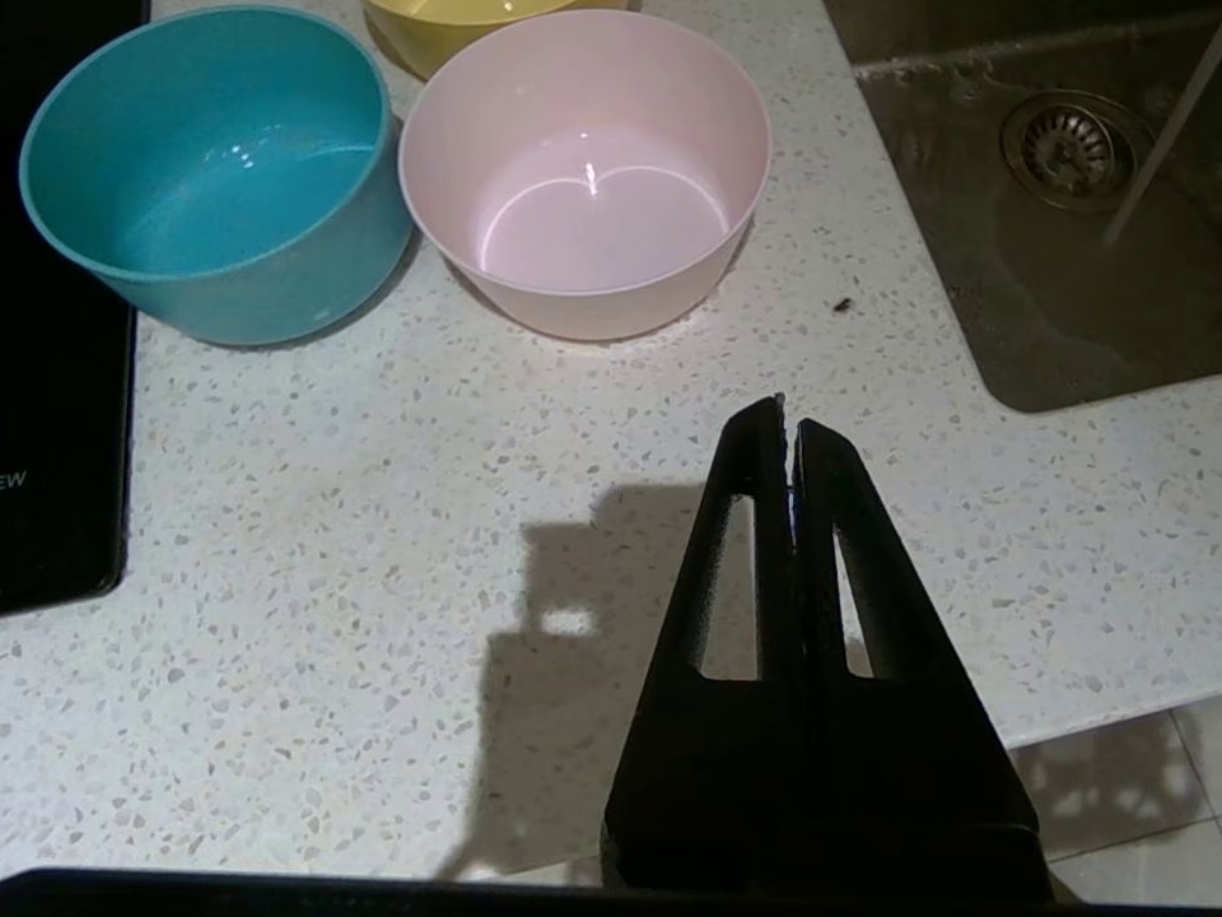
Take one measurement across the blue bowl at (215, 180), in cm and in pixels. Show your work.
Physical size ≈ 11.0 cm
Opposite edges: (25, 210), (396, 152)
Size in the image = √((396 − 25)² + (210 − 152)²) = 376 px
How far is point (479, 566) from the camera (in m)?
0.251
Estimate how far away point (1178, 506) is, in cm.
26.3
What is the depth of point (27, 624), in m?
0.242
